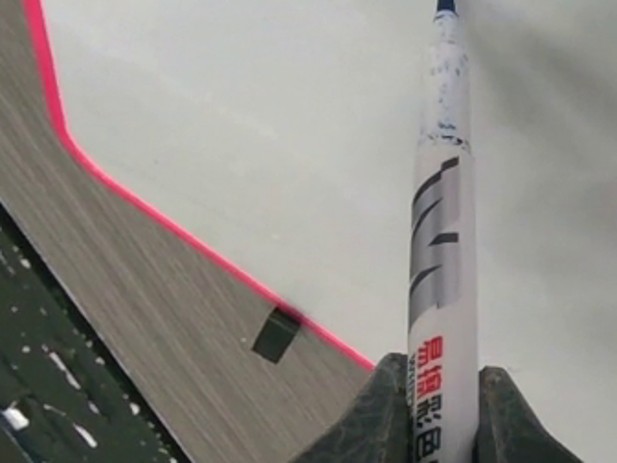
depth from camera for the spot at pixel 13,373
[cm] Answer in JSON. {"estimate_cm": 39.6}
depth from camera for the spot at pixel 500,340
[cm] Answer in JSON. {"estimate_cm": 23.4}
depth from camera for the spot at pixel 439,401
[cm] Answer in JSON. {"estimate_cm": 10.5}
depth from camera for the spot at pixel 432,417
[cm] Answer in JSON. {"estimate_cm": 10.4}
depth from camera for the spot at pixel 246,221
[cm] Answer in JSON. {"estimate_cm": 28.3}
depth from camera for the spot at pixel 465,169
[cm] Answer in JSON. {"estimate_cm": 12.2}
